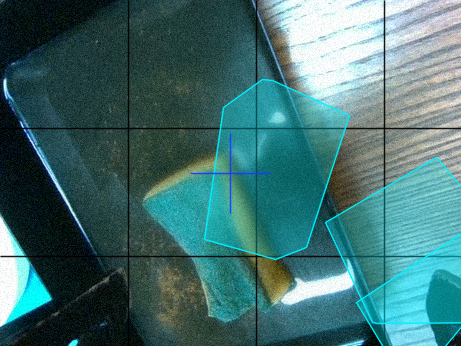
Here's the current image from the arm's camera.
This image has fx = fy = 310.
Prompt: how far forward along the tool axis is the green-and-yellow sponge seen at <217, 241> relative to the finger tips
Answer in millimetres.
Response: About 72 millimeters

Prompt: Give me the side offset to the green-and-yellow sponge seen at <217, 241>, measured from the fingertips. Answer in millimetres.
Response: Left by 34 millimeters

